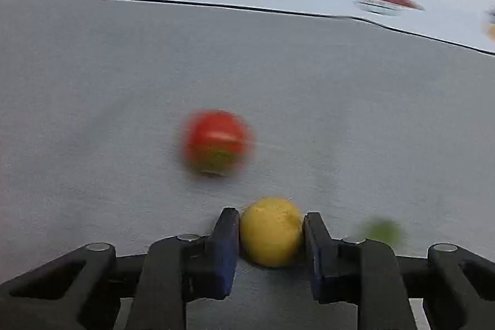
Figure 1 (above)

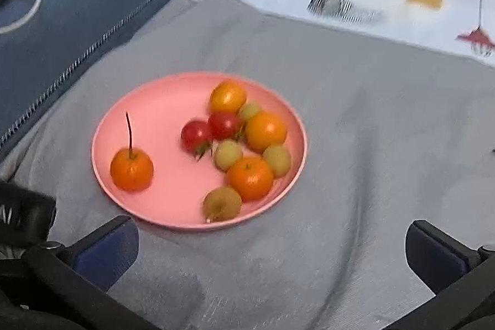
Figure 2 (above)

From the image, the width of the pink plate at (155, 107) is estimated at 19.6 cm.
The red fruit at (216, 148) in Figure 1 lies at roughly 18.0 cm from the camera.
